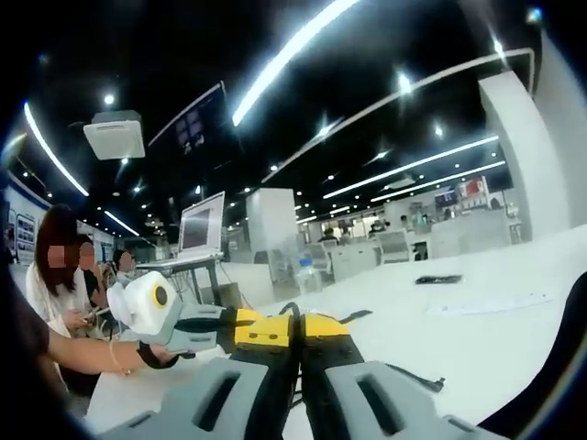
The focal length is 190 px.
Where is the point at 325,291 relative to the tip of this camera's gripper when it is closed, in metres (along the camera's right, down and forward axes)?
(0.065, 0.203, 0.549)

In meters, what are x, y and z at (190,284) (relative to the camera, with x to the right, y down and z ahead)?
(-1.056, 0.595, 1.505)

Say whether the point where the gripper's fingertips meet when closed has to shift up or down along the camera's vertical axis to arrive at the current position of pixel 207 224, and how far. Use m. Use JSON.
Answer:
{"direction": "up", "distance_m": 0.040}

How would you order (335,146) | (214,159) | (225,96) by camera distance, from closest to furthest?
(225,96) < (214,159) < (335,146)

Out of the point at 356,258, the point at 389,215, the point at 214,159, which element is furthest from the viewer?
the point at 389,215

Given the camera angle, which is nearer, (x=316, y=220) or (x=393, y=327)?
(x=393, y=327)

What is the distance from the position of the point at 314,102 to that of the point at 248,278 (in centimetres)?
253.4

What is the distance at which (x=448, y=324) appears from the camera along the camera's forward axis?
0.751 feet

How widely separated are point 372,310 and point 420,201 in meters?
5.240

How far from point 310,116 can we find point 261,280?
2500 millimetres

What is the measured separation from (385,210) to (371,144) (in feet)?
6.298

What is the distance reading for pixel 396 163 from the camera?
439.4cm

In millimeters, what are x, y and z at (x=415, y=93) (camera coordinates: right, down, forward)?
(1742, -1994, 2178)

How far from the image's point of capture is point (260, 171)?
4.391 meters

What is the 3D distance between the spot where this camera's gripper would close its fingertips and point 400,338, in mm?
233

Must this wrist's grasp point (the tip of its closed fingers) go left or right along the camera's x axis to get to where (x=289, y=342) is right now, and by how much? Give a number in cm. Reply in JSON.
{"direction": "left", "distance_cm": 1.8}

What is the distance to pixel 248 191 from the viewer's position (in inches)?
201.22

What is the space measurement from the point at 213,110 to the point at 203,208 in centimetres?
42.1

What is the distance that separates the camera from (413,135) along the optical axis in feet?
10.954

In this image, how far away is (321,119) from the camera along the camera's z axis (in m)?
2.874

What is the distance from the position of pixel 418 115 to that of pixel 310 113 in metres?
2.012

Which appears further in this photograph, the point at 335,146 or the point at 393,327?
the point at 335,146

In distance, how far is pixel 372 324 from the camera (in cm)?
33.1

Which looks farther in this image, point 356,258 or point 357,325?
point 356,258

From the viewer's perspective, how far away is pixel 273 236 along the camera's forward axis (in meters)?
4.659

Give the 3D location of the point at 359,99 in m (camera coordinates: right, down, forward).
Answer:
(0.829, -1.809, 2.412)

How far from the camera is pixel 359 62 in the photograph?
5.659ft
